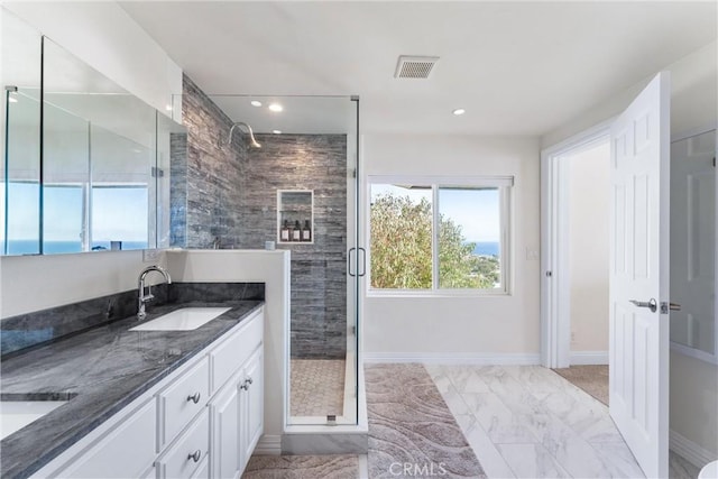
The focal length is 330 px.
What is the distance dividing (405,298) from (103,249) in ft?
8.79

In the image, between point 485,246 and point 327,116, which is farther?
point 485,246

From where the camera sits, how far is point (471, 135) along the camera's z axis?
352cm

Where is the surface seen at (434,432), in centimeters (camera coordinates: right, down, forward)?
(51, 131, 223)

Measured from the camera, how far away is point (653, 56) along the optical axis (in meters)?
1.97

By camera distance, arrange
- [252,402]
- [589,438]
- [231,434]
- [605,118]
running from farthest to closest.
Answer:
[605,118] → [589,438] → [252,402] → [231,434]

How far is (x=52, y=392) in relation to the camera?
0.82 metres

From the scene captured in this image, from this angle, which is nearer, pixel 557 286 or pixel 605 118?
pixel 605 118

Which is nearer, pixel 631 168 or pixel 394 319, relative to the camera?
pixel 631 168

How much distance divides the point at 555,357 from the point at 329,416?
98.9 inches

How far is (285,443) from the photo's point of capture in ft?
6.68

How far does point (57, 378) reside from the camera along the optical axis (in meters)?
0.90

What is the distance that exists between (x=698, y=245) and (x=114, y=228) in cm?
314

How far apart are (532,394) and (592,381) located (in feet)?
2.43

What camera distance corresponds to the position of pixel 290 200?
2.96 metres

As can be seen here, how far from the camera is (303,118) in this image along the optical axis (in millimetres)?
2760

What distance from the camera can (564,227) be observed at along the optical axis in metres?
3.34

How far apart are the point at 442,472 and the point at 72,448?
1.83 meters

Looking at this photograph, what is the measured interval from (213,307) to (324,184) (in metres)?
1.49

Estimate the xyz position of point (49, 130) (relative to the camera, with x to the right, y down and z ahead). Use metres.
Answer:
(-1.09, -0.38, 1.16)

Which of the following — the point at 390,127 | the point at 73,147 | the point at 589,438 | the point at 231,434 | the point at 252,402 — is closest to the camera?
the point at 73,147

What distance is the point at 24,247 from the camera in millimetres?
1082

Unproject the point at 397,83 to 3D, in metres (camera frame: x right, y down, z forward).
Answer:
(0.27, -1.10, 2.32)
